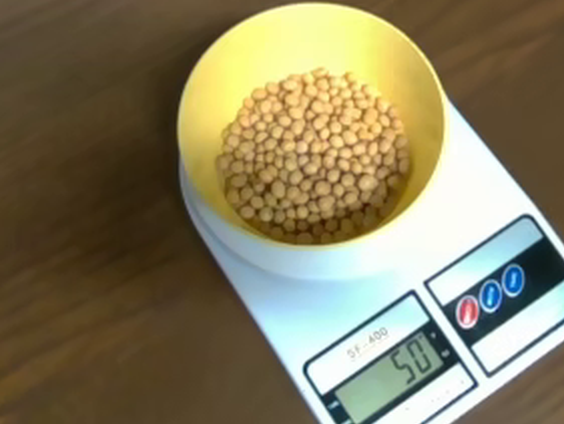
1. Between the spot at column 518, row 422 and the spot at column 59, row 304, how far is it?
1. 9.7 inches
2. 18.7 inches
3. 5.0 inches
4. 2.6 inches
1.
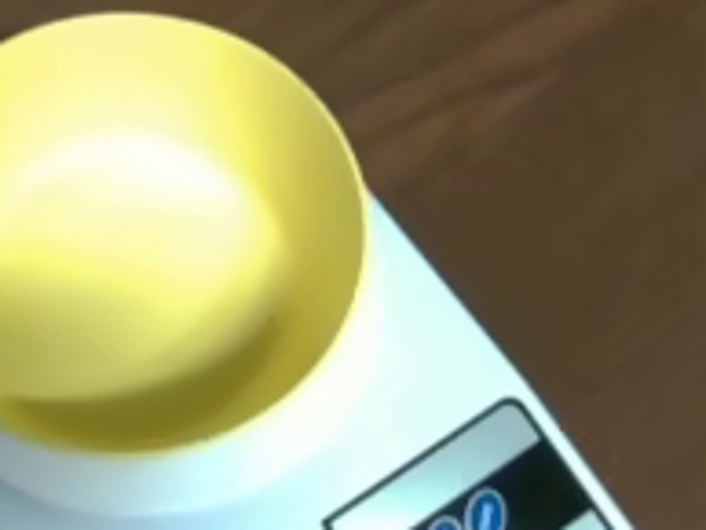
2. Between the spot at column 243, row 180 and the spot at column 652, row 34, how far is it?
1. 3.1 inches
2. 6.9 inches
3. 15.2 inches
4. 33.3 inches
2.
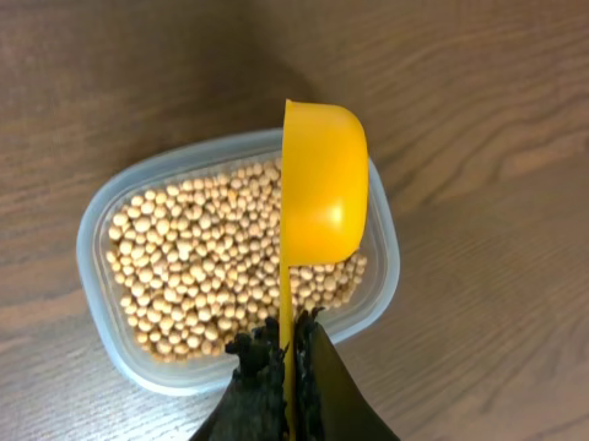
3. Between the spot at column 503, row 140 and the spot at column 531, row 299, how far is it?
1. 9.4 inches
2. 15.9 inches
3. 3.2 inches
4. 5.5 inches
4.
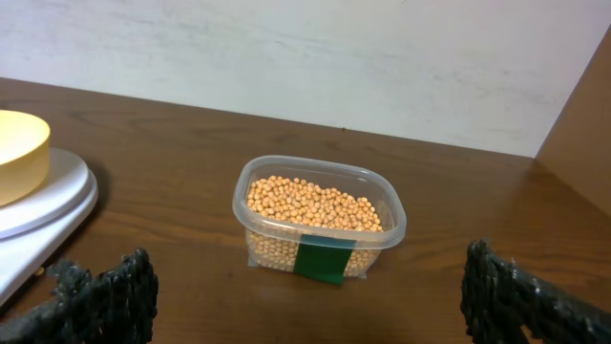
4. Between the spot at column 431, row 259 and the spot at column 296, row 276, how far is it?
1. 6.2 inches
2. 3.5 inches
1.
